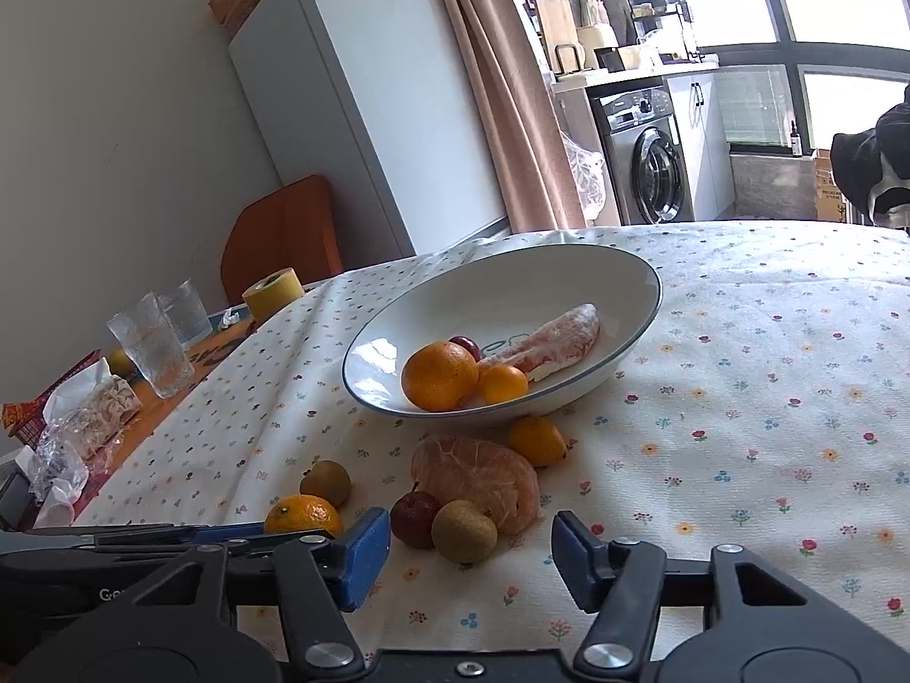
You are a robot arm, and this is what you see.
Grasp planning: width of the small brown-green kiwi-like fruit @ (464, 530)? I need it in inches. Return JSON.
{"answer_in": 1.1}
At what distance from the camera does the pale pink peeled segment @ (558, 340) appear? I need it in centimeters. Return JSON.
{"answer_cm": 26.7}
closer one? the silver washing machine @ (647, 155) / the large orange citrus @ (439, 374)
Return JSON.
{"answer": "large orange citrus"}
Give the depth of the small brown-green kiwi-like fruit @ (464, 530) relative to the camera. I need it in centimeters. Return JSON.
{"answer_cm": 18.7}
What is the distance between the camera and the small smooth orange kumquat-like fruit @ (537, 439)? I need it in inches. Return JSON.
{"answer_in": 8.6}
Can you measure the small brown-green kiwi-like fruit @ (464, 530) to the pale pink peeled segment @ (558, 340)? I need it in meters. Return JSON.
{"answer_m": 0.130}
